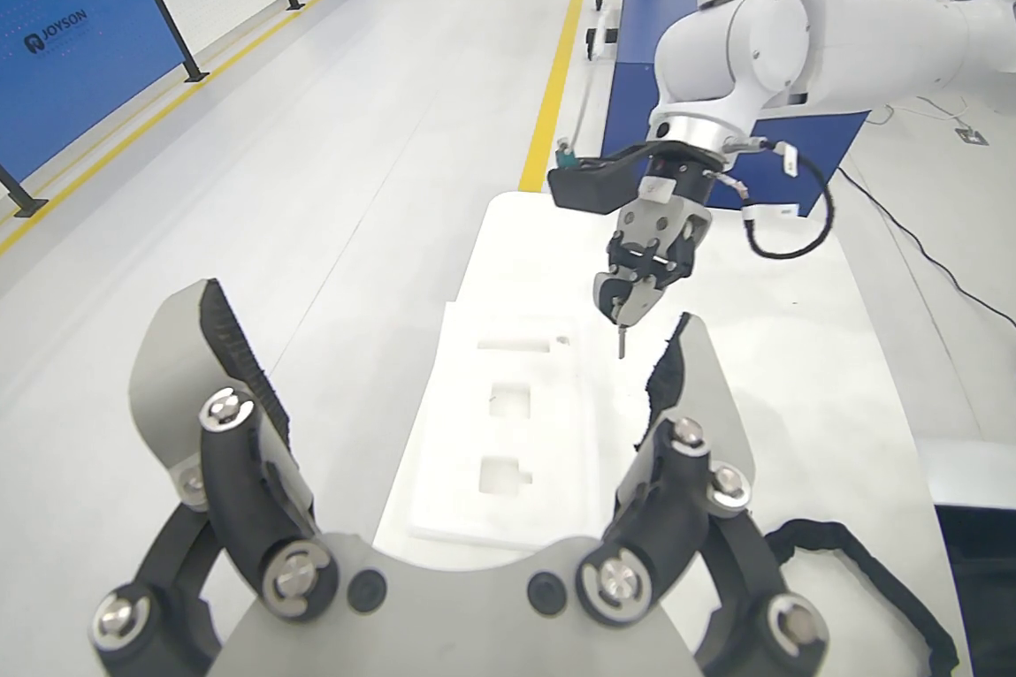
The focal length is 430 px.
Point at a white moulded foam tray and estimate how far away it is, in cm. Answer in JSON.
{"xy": [509, 447], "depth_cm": 48.4}
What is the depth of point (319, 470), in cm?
110.0
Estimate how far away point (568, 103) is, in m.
2.194
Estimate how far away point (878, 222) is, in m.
1.501
